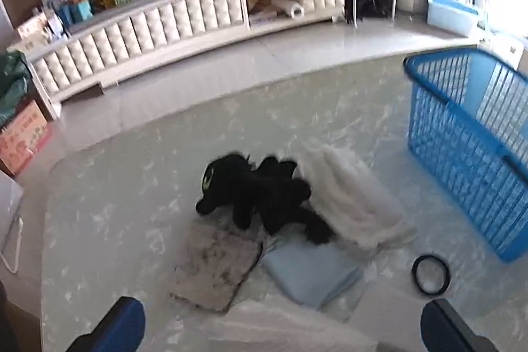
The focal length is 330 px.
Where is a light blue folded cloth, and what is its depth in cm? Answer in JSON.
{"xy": [309, 272], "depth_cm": 32.1}
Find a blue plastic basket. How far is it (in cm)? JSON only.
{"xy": [498, 161], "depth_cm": 24.4}
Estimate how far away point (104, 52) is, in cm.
125.8
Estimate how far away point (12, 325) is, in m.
0.45
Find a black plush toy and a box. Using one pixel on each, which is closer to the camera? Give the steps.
Black plush toy: at (259, 193), depth ~ 34.0 cm
Box: at (19, 140), depth ~ 108.8 cm
Compare the depths: 34.0 < 108.8
Closer to the camera: black plush toy
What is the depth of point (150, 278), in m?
0.34
